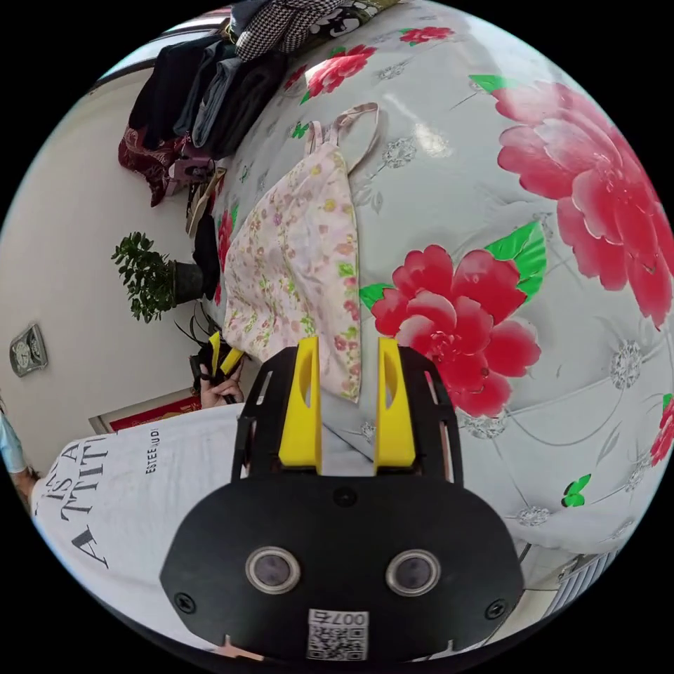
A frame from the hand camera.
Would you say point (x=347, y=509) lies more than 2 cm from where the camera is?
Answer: Yes.
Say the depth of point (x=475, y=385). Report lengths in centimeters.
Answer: Somewhere near 13.8 cm.
